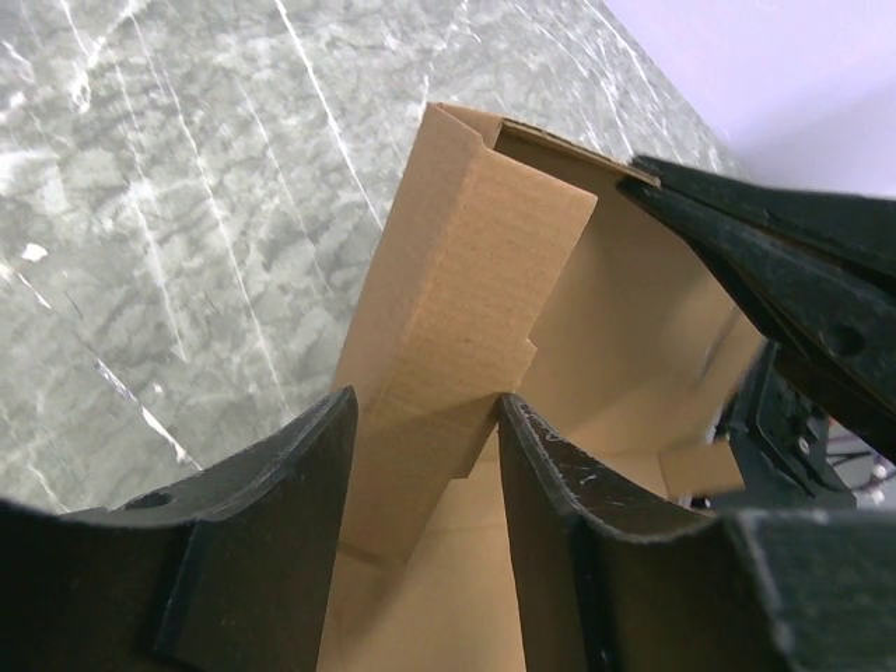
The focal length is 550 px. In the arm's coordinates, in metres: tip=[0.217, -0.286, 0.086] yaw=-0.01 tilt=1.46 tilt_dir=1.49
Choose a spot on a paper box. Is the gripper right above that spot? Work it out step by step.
Paper box: pixel (469, 266)
Spot straight below the gripper: (424, 404)
Offset right in the picture ≈ -0.009 m, ignoring height (the point only appears right of the landing spot because of the viewpoint)
Offset up in the picture ≈ 0.018 m
Picture right, in the arm's axes = (cos(yaw), sin(yaw)) = (cos(-0.01), sin(-0.01)) = (1.000, -0.010)
Picture up, in the arm's axes = (-sin(yaw), cos(yaw)) = (0.010, 1.000)
Move = offset right × picture right + offset up × picture up = -0.009 × (1.000, -0.010) + 0.018 × (0.010, 1.000) = (-0.009, 0.018) m
Goal = tip + move = (0.217, -0.286) + (-0.009, 0.018) = (0.208, -0.268) m
Length of the move = √((-0.009)² + 0.018²) = 0.02012 m
Lined up (within 0.02 m)? 0.02012 ≥ 0.02, so no
